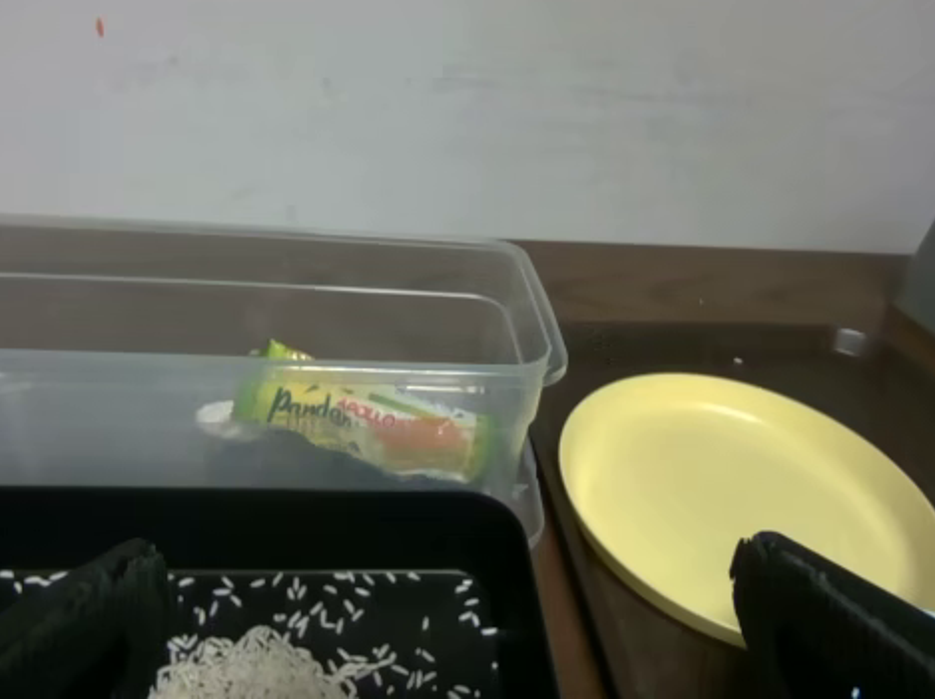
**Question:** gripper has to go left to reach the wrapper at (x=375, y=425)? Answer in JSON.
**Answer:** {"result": true}

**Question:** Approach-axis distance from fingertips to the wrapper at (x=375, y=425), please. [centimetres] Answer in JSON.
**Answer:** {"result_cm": 15.2}

